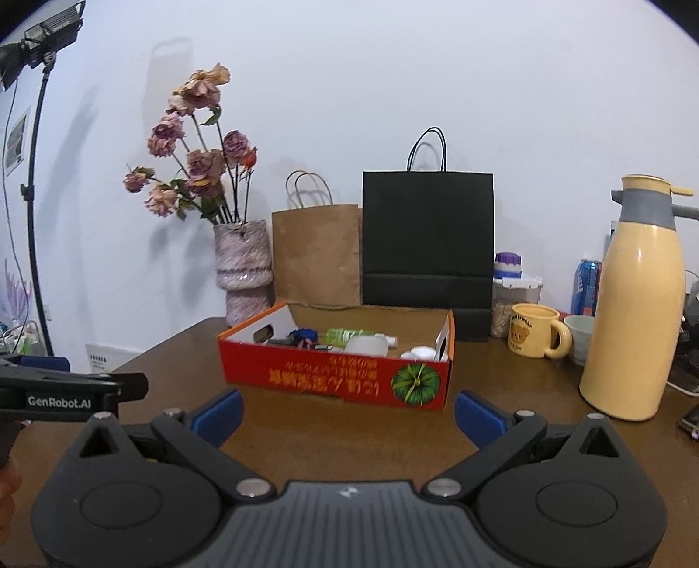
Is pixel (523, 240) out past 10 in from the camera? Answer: yes
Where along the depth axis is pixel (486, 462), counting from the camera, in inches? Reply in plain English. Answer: Measured from the camera, pixel (486, 462) is 2.5 in away.
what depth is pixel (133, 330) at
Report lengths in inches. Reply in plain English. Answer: Relative to the camera, pixel (133, 330) sits at a depth of 37.4 in.
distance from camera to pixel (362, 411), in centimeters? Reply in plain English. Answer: Pixel (362, 411) has a depth from the camera of 39.0 cm.
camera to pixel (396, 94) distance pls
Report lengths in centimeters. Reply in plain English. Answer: Measured from the camera, pixel (396, 94) is 60.7 cm away.
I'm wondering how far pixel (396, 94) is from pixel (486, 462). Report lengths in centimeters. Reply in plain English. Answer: The direct distance between pixel (486, 462) and pixel (396, 94) works out to 76.5 cm.
